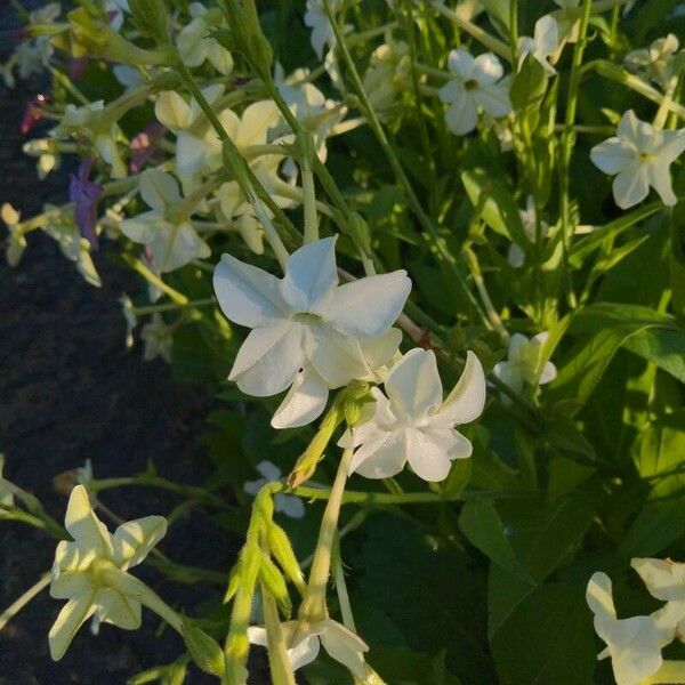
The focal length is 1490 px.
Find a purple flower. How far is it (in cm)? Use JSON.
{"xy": [86, 201], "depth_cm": 51.6}
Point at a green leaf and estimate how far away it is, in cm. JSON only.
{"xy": [491, 537], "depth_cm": 53.1}
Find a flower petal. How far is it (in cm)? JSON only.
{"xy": [369, 304], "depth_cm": 39.1}
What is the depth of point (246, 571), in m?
0.386
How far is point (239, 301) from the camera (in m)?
0.392
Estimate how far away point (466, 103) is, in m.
0.611
